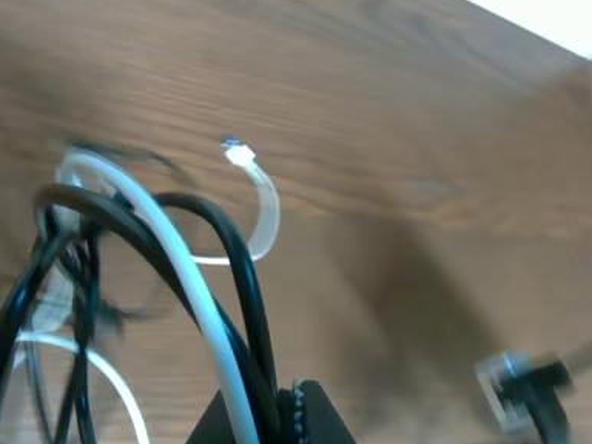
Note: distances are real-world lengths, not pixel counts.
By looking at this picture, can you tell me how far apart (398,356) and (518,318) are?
212 mm

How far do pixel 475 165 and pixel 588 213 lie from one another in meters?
0.27

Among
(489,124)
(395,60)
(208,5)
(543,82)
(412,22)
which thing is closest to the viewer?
(208,5)

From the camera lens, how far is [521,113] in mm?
740

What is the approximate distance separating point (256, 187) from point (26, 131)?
180 millimetres

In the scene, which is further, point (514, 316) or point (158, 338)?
point (514, 316)

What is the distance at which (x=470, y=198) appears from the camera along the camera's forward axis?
2.000ft

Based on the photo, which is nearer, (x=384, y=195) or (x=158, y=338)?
(x=158, y=338)

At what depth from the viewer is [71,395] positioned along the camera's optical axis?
0.992 ft

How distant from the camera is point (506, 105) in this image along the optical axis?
28.28 inches

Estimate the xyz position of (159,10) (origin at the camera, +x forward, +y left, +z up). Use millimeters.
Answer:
(417, 115, 177)

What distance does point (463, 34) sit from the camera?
0.70 meters

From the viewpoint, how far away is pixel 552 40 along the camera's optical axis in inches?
34.39

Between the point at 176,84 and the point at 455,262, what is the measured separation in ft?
1.15

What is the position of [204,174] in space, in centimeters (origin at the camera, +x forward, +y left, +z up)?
(40.2, 7.4, 3.8)

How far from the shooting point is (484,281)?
1.916 feet

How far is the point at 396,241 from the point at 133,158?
27.4 centimetres

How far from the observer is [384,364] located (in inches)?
18.20

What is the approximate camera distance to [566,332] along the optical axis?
657 mm

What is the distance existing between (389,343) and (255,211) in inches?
7.06

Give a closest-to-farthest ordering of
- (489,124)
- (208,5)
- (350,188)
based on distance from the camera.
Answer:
(208,5) < (350,188) < (489,124)

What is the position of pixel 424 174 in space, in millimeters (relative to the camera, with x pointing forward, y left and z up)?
(569, -143, 52)

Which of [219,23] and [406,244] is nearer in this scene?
[219,23]
